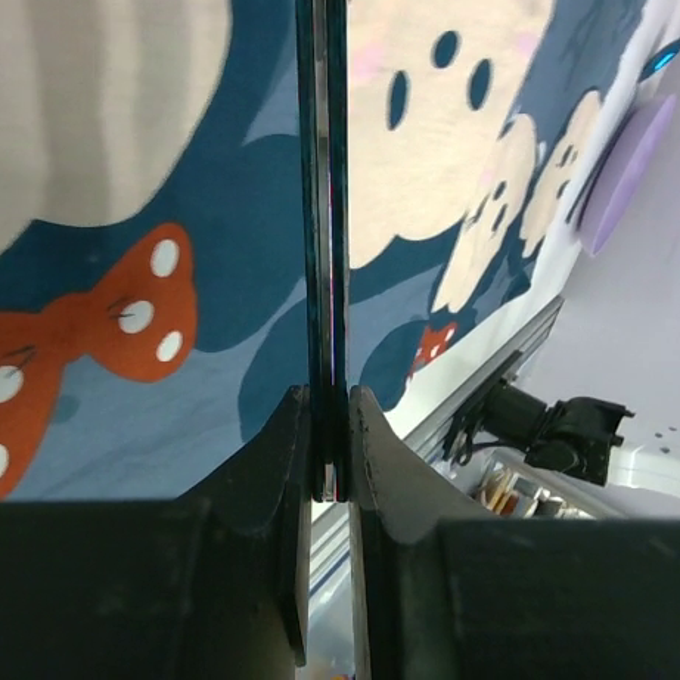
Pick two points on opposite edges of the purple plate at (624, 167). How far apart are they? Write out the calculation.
Real span ≈ 17.7 cm
Opposite edges: (584, 248), (658, 98)
Span in the image = √((658 − 584)² + (248 − 98)²) = 167 px
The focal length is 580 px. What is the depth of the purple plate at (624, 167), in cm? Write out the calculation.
Depth = focal length × real span ÷ span in the image = 580 × 17.7 ÷ 167 = 61.5 cm
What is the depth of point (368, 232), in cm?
23.4
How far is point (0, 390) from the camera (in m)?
0.124
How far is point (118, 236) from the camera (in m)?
0.131
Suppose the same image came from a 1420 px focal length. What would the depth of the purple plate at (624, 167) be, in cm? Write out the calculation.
Depth = focal length × real span ÷ span in the image = 1420 × 17.7 ÷ 167 = 150.5 cm
